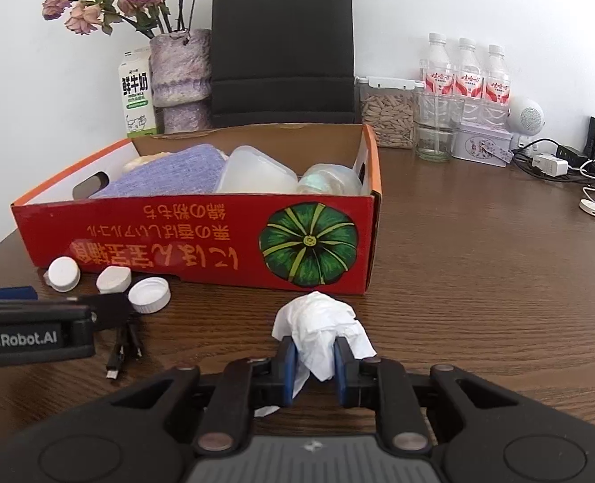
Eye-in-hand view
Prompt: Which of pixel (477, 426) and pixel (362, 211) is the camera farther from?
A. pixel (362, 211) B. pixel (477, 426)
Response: A

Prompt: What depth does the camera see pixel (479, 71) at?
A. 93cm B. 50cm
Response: B

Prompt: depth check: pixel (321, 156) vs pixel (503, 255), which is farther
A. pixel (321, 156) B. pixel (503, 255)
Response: A

